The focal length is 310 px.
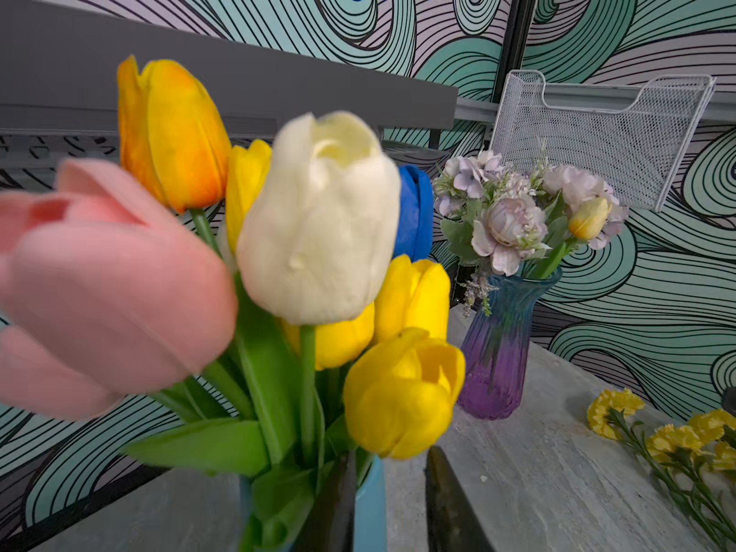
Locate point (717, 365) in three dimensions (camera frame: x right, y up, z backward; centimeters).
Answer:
(55.4, -13.2, -44.5)

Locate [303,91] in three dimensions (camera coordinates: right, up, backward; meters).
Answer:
(-0.042, 0.114, -0.210)

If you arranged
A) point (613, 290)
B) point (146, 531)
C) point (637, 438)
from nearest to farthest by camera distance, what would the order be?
point (146, 531), point (637, 438), point (613, 290)

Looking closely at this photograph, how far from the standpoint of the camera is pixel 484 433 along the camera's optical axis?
16.64 inches

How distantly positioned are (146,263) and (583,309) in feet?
2.285

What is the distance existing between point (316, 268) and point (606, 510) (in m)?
0.470

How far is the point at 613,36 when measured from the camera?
1.492ft

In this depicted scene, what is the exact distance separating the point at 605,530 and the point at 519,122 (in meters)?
0.545

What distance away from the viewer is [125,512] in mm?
336

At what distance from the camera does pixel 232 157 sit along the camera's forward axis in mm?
104

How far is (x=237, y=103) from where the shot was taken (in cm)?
18.8

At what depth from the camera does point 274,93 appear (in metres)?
0.199

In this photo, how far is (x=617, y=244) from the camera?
511 mm

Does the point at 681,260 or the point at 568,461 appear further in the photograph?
the point at 681,260

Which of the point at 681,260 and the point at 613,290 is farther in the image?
the point at 613,290

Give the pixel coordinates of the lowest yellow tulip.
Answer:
(404, 392)

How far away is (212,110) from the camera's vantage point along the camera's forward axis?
0.363 feet

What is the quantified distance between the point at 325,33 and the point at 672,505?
66.2cm
